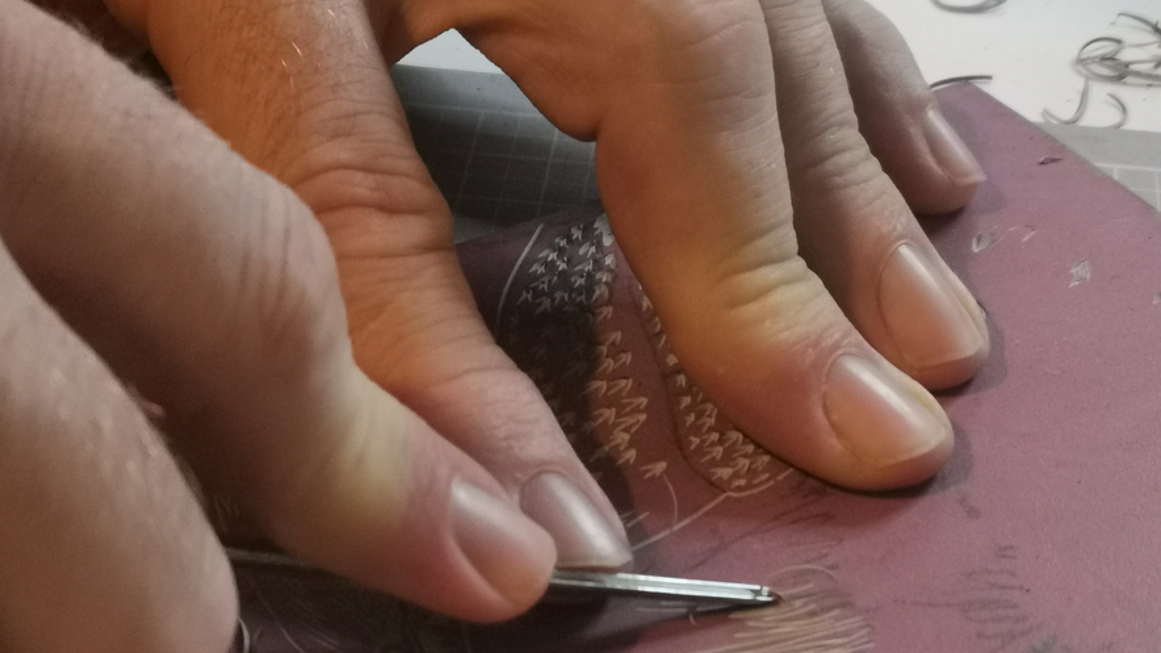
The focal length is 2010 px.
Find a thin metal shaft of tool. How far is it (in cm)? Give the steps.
Location: (585, 581)
Edges: (229, 557), (774, 598)
Size in the image = √((774 − 229)² + (598 − 557)²) = 547 px
Actual size ≈ 5.9 cm
Depth = focal length × actual size ÷ size in the image = 2010 × 5.9 ÷ 547 = 21.7 cm
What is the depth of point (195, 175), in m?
0.17
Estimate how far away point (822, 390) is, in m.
0.23
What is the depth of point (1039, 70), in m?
0.30
